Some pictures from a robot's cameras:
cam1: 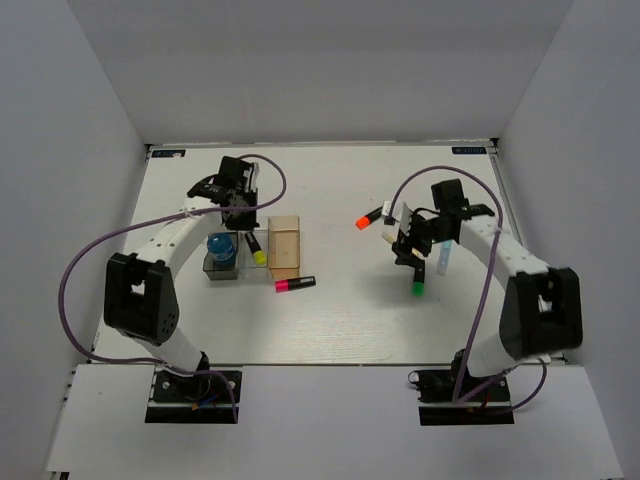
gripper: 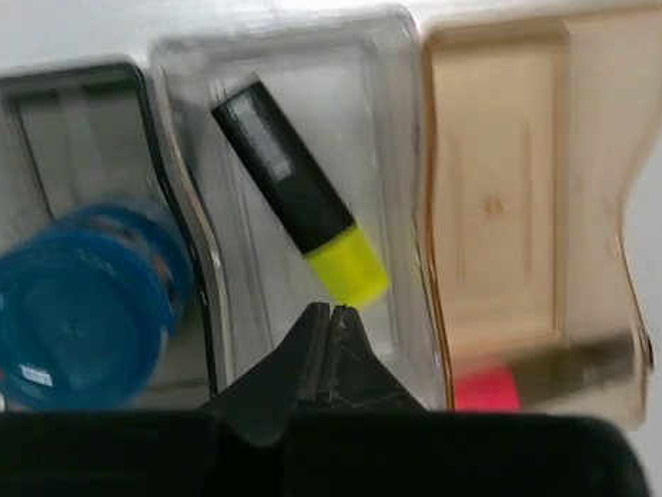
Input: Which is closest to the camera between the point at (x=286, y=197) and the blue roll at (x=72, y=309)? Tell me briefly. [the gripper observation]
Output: That would be the blue roll at (x=72, y=309).
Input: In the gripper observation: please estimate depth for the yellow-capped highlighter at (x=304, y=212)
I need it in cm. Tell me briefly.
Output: That's 23.3 centimeters.
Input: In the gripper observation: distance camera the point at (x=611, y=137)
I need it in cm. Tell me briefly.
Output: Looks like 24.6 centimeters.
